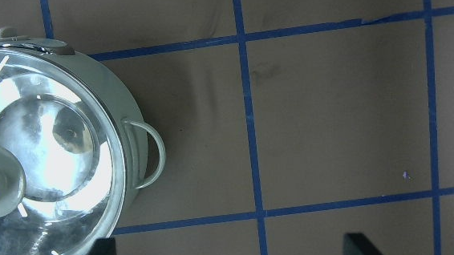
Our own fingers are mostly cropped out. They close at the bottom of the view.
I need the distance from the fingertips to the lid at (7, 98). In metres, please. -> From the fingertips, the distance to the lid at (7, 98) comes to 0.353 meters.
